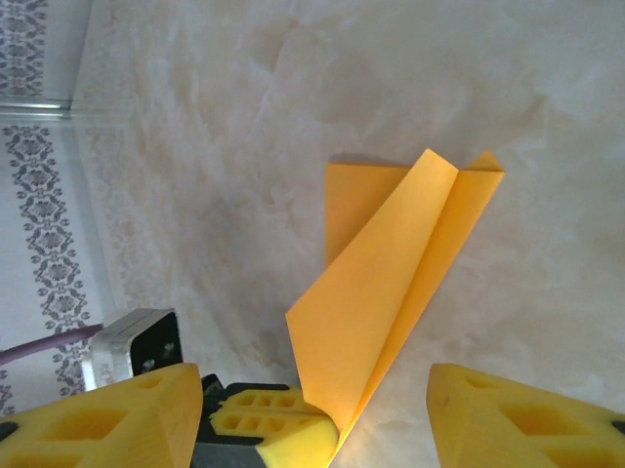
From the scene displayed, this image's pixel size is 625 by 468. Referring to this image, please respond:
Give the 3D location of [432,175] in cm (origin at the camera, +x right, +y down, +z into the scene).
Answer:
(4.4, -2.3, 14.0)

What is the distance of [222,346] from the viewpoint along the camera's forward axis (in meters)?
0.34

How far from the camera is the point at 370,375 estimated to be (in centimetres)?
18.5

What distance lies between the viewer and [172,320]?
21.3 cm

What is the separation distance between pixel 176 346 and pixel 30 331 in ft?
1.97

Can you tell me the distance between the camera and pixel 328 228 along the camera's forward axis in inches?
7.91

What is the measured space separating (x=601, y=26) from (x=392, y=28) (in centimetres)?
7.3

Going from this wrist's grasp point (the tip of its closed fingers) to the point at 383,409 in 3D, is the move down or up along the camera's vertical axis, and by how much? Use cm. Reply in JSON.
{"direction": "down", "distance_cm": 5.1}

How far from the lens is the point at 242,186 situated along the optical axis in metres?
0.26

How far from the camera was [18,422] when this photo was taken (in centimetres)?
6.4

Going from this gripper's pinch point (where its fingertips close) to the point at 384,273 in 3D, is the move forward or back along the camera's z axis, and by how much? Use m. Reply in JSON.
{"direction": "forward", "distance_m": 0.062}

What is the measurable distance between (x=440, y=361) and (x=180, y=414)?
0.12 meters

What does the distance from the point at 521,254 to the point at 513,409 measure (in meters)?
0.07

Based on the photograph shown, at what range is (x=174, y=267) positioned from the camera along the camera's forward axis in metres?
0.40

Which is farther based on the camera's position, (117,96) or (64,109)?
(64,109)

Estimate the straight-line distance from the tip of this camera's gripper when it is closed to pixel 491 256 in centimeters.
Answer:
8.2

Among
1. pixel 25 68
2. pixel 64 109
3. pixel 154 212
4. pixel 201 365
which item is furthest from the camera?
pixel 64 109

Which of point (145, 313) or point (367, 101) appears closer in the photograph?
point (367, 101)

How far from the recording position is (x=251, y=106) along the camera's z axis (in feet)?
0.78

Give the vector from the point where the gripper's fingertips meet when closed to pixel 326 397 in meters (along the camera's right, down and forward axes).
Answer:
(0.006, 0.043, 0.095)

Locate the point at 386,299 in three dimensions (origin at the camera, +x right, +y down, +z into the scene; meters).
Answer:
(0.031, 0.026, 0.160)

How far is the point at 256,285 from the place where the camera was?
271 millimetres

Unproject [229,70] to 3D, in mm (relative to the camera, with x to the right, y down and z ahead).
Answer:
(-55, -110, 251)

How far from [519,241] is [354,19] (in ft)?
0.38

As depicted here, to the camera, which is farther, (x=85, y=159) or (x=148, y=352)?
(x=85, y=159)

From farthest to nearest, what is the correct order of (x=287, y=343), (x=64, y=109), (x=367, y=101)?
(x=64, y=109), (x=287, y=343), (x=367, y=101)
